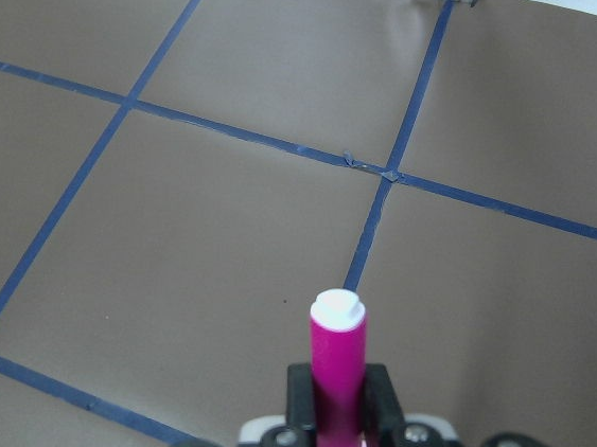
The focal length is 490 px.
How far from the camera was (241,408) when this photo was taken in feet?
1.09

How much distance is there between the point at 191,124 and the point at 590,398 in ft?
1.21

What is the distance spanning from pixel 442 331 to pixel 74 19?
46.2 cm

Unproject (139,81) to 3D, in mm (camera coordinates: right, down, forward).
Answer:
(-149, -134, 461)

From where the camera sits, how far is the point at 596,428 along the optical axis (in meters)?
0.32

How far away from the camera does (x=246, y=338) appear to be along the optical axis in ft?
1.16

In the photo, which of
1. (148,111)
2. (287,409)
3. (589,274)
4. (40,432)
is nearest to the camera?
(287,409)

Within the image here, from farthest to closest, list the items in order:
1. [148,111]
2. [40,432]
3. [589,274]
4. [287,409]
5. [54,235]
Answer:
[148,111], [54,235], [589,274], [40,432], [287,409]

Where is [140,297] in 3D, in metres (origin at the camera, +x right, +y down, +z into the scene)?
(-0.118, 0.055, 0.370)

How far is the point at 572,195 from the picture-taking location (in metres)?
0.39

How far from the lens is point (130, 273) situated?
0.38 metres

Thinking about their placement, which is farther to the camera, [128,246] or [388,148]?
[388,148]

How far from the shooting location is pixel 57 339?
1.176 feet

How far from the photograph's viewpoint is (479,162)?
0.41 meters

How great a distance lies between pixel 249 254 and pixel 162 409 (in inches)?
4.87

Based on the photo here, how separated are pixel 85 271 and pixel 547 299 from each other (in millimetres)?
344

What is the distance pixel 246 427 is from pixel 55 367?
0.28m

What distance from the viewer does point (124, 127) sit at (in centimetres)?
43.9

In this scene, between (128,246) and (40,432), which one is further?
(128,246)

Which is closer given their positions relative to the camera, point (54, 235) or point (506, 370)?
point (506, 370)

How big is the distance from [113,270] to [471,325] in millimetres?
268

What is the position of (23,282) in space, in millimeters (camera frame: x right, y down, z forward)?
(-211, 45, 379)

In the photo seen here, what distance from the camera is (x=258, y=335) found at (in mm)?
353
